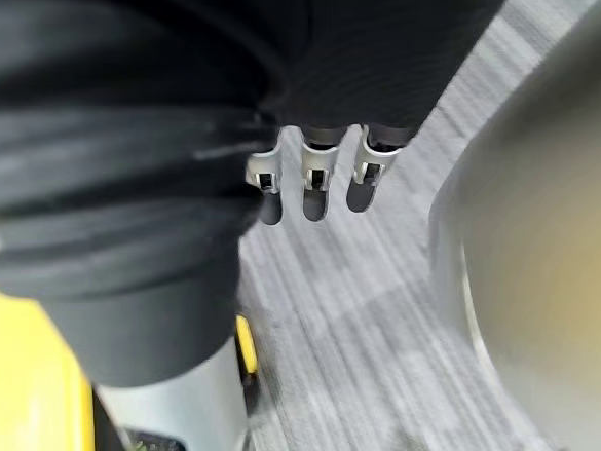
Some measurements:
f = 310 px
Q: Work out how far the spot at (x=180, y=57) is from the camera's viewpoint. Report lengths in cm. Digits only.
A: 4.2
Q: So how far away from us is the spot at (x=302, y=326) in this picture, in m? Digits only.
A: 0.640
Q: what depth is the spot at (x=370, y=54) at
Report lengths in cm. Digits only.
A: 6.0
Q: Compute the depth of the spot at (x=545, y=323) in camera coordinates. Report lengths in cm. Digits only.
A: 11.6
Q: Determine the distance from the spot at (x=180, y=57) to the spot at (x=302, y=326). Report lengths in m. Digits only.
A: 0.642
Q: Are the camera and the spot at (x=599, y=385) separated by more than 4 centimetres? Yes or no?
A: yes
